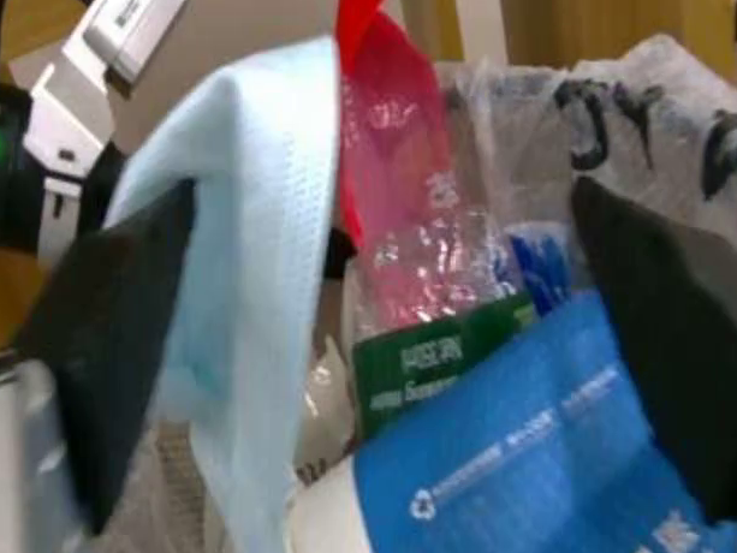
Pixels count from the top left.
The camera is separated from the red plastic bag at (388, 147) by 10.8 inches.
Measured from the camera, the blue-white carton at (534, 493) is 6.4 inches away.
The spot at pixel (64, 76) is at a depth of 8.9 inches.
